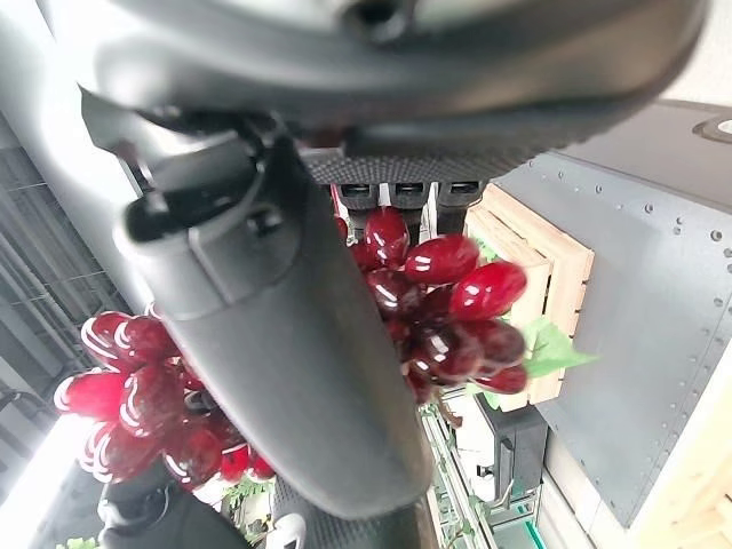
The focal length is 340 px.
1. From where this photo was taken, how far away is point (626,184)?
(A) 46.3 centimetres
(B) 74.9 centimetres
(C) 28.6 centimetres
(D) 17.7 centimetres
A
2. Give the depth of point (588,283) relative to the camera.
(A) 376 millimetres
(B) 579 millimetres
B
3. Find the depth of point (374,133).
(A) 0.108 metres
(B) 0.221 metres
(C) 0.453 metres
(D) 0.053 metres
D
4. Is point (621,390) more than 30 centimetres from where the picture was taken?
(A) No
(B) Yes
B
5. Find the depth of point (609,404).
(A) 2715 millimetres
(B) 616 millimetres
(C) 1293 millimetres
B
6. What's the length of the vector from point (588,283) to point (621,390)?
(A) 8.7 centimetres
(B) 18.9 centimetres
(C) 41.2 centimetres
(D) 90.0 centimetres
B
